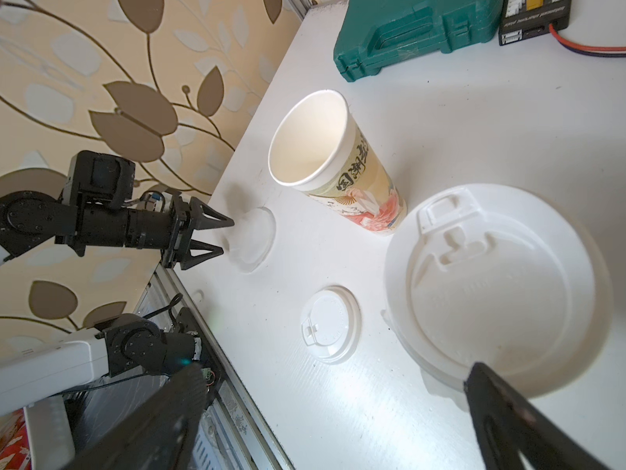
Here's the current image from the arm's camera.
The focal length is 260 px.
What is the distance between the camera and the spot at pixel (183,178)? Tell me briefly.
The distance between the lens and the spot at pixel (183,178) is 70cm.
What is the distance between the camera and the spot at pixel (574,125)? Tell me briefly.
The distance between the lens and the spot at pixel (574,125) is 24cm.
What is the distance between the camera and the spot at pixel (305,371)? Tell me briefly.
The distance between the lens and the spot at pixel (305,371) is 35cm.
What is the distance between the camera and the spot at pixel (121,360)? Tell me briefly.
The distance between the lens and the spot at pixel (121,360) is 41cm.
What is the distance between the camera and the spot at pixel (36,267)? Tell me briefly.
The distance between the lens and the spot at pixel (36,267) is 61cm.
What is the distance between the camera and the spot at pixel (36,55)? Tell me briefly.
The distance between the lens and the spot at pixel (36,55) is 49cm.
